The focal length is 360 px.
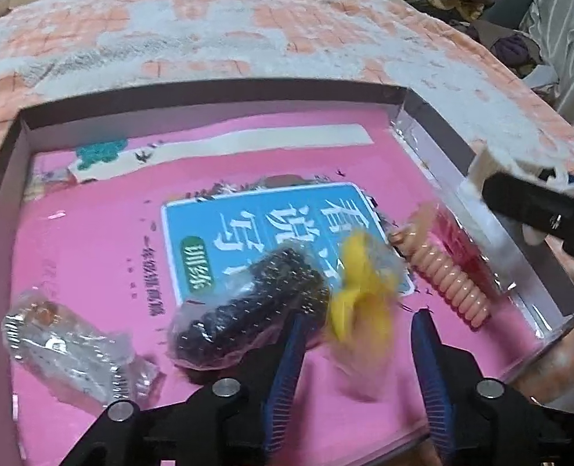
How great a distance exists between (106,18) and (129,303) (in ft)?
1.324

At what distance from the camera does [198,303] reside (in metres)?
0.128

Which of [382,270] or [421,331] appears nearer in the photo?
[421,331]

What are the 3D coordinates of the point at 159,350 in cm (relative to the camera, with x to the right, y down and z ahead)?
(-5.7, 5.0, 14.3)

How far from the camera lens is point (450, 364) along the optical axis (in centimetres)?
8.4

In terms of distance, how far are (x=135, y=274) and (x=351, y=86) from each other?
8.03 inches

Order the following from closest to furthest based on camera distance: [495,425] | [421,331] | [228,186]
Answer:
[495,425] → [421,331] → [228,186]

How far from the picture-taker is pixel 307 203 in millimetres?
208

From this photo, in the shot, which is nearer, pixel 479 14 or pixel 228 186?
pixel 228 186

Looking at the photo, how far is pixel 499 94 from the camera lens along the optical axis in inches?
16.51

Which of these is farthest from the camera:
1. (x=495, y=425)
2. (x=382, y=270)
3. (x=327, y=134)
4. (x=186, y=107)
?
(x=327, y=134)

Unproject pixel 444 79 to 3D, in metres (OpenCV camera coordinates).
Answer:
(0.201, -0.207, 0.409)

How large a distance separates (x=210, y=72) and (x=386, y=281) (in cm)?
24.4

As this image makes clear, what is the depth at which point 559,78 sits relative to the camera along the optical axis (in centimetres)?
120.8

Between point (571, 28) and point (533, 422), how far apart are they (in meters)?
1.887

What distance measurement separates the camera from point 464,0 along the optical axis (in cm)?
128.6

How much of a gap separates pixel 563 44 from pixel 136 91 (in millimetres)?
1843

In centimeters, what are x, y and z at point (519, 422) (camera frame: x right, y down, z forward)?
(4.7, 4.1, 5.7)

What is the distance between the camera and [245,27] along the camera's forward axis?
0.391 m

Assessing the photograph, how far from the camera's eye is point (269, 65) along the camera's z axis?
1.076 feet

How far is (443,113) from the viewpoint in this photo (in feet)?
1.101

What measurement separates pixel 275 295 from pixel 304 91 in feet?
0.561

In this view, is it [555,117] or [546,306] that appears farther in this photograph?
[555,117]
